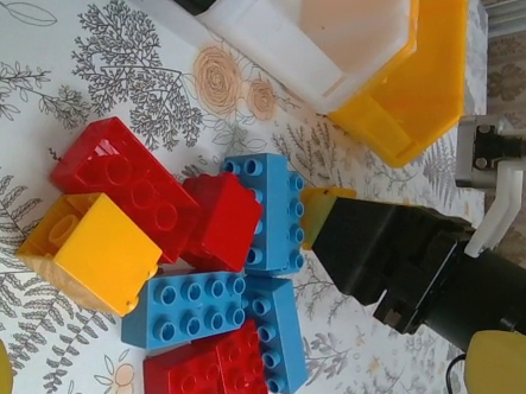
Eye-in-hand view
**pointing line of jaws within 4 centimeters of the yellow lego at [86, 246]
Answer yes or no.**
No.

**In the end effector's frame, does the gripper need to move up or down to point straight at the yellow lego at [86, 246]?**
Down.

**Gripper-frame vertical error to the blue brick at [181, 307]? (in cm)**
Down: 7.4 centimeters.

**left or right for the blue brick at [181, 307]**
Left.

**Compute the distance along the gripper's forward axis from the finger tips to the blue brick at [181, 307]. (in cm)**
Approximately 10.1 centimeters.

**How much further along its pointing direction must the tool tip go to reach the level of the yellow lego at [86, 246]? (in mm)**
Approximately 72 millimeters.

